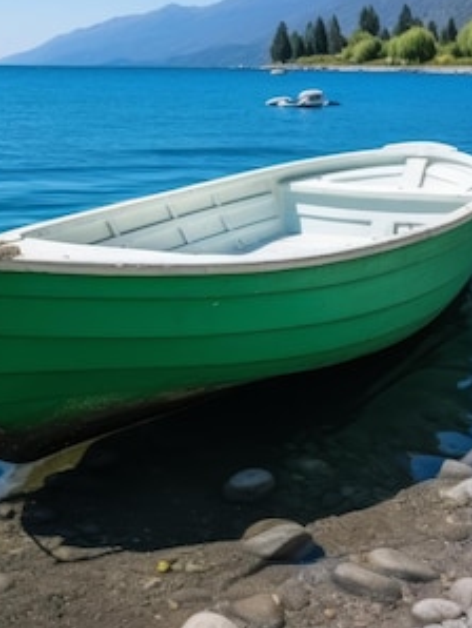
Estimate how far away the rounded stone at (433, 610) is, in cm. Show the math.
Edges: (410, 612), (462, 610)
True span ≈ 29.0 cm
Span in the image = √((462 − 410)² + (612 − 610)²) = 52 px
Focal length ≈ 870 px
Depth = focal length × true span / span in the image = 870 × 29.0 / 52 = 485.2 cm
